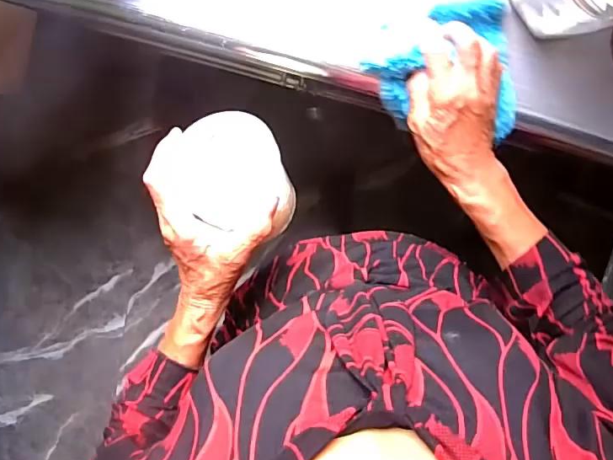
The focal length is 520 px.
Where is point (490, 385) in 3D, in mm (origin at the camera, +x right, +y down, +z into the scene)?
(102, 93, 275)

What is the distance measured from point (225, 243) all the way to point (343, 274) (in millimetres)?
125

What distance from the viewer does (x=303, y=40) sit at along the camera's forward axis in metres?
0.448

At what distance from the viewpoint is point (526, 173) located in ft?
3.938

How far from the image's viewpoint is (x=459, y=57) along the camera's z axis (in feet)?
1.286

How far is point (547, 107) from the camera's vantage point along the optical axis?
449 mm

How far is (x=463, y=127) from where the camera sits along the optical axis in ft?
1.290

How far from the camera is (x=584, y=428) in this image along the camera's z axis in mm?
259

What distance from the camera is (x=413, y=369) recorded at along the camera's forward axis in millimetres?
287

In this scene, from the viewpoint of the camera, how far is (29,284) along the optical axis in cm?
148.5

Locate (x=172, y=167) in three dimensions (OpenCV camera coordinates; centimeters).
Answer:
(-10.0, -4.5, 37.8)

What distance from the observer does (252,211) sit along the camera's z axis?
0.377 meters

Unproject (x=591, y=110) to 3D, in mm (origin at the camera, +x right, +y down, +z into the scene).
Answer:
(281, -107, 445)
